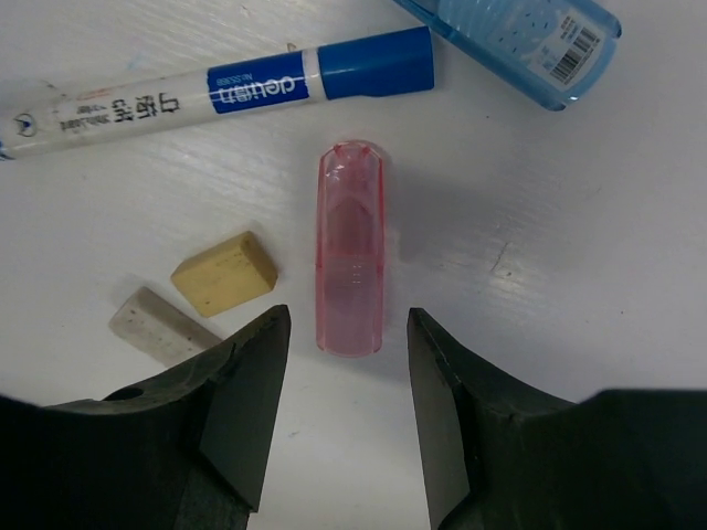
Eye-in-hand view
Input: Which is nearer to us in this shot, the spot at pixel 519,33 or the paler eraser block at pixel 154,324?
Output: The spot at pixel 519,33.
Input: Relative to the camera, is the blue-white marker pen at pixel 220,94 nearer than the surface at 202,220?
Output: Yes.
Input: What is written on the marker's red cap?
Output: The marker's cap is blue, not red, and no writing is visible on it.
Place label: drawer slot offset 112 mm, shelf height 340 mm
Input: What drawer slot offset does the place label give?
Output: 112 mm
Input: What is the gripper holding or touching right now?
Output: The gripper doesn't appear to be holding anything; its jaws are open.
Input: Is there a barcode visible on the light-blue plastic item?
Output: Yes, on its label.
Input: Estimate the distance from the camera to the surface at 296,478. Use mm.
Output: 240 mm.
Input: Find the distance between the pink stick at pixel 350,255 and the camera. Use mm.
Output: 155 mm.
